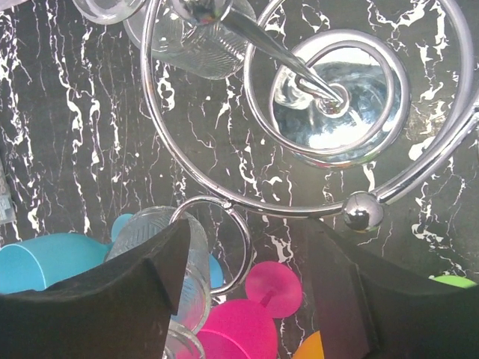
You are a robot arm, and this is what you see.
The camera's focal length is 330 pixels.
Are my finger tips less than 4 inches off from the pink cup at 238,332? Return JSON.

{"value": false}

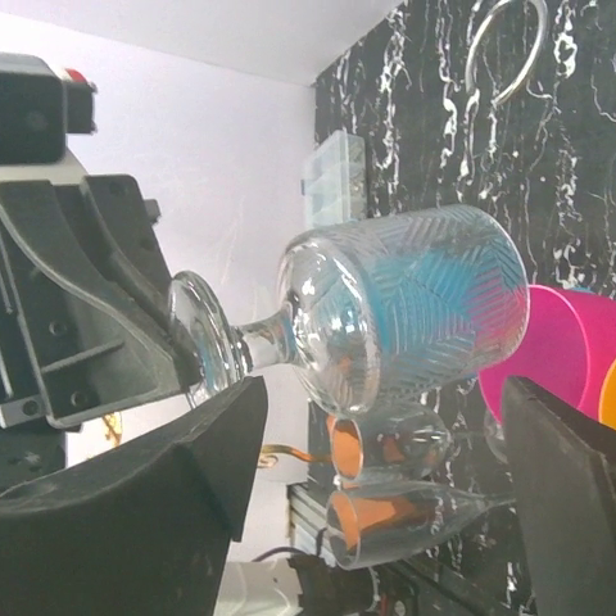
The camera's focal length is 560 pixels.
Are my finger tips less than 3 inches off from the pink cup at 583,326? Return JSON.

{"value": false}

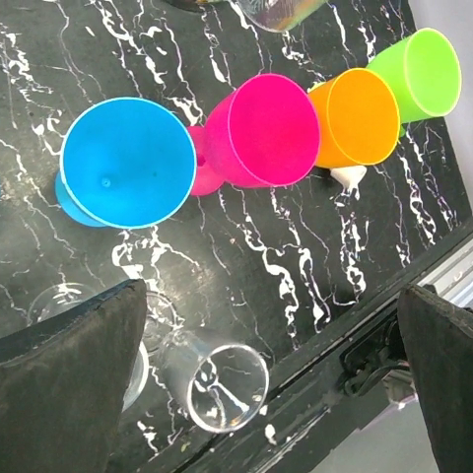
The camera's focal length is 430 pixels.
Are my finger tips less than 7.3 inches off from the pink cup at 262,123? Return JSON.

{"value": false}

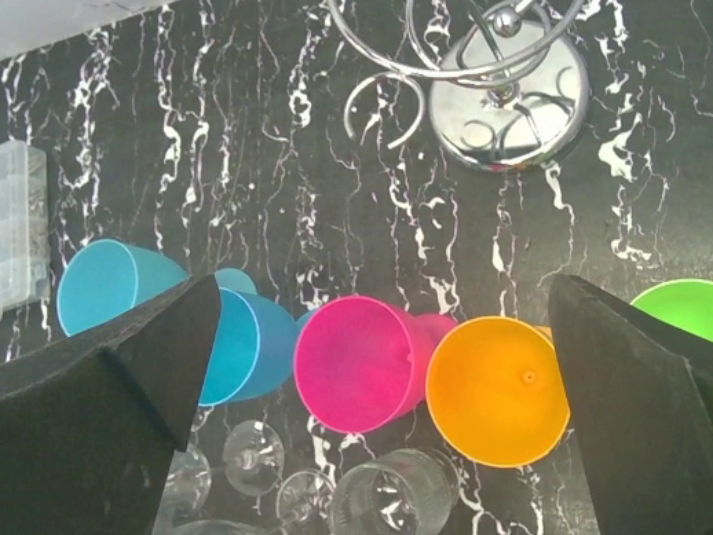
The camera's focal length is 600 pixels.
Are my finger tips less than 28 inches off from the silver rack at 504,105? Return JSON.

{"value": true}

